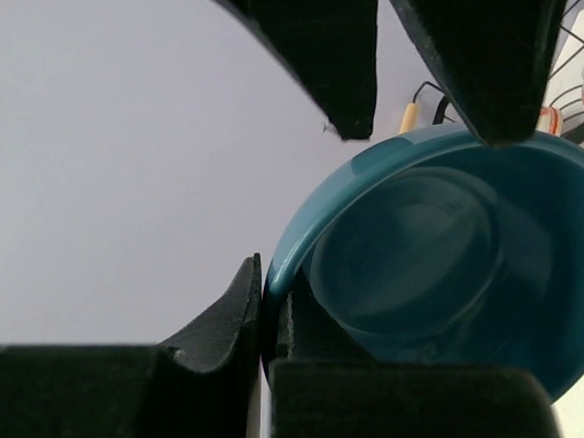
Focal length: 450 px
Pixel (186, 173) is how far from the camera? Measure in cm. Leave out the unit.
65.1

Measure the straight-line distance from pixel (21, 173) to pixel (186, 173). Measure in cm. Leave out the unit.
21.7

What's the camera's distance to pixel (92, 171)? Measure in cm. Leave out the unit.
62.4

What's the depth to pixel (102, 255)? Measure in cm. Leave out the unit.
63.1

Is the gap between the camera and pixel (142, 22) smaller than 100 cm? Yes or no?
yes

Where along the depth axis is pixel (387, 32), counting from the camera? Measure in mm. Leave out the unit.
709

